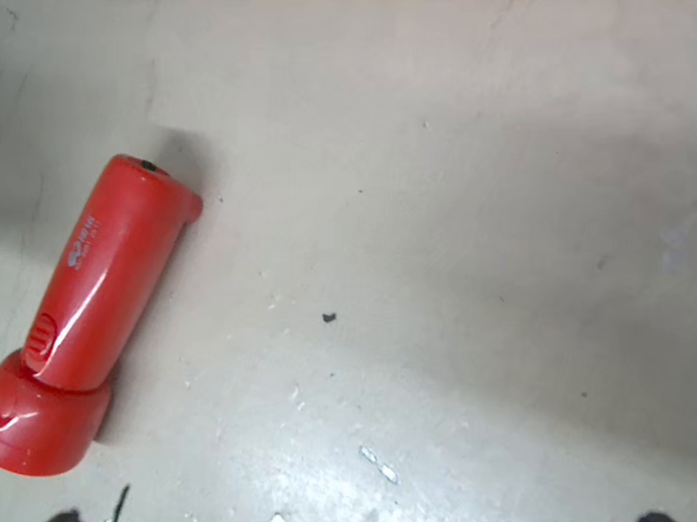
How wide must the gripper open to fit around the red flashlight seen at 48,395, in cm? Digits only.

3.6

